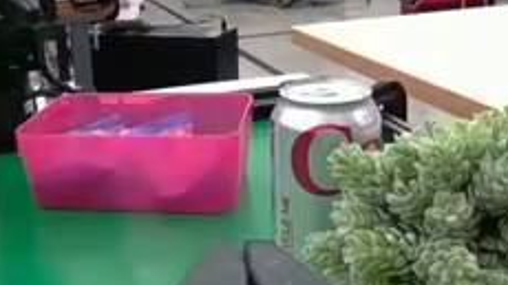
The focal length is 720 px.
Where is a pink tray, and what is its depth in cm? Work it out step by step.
Location: (96, 173)
Opposite edges: (20, 153), (246, 153)
Size in pixels = 246 - 20 = 226 px
True size ≈ 18.4 cm
Depth = focal length · true size / size in pixels = 720 · 18.4 / 226 = 58.6 cm
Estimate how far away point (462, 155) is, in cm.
30.4
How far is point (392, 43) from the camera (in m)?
1.107
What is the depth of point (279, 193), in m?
0.449
